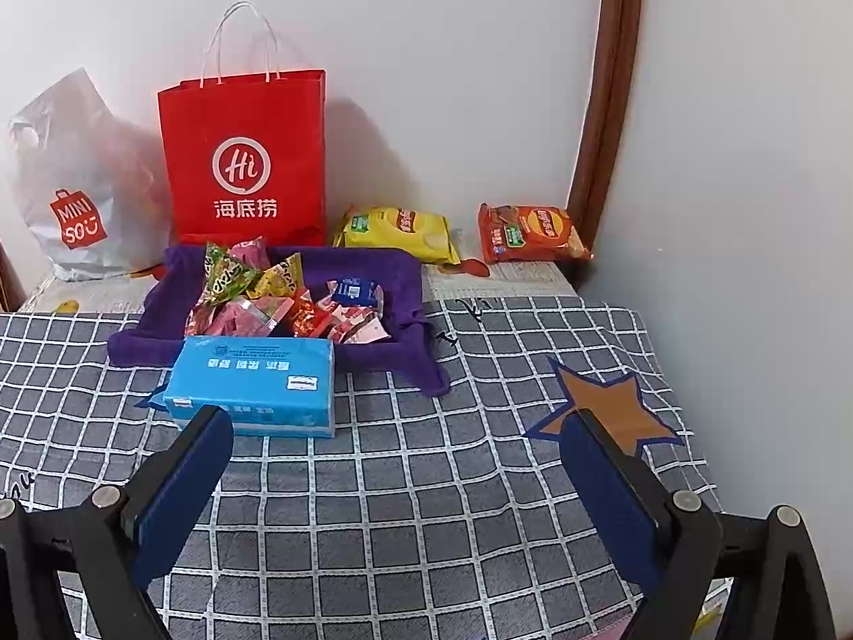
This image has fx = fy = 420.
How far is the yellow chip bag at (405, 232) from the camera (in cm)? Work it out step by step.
Real size ≈ 16.7 cm
Edges: (344, 222), (450, 241)
Size in pixels = √((450 − 344)² + (241 − 222)²) = 108 px
Depth = focal length × real size / size in pixels = 420 × 16.7 / 108 = 64.9 cm
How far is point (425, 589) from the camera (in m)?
0.259
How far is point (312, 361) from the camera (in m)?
0.373
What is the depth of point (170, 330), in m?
0.449
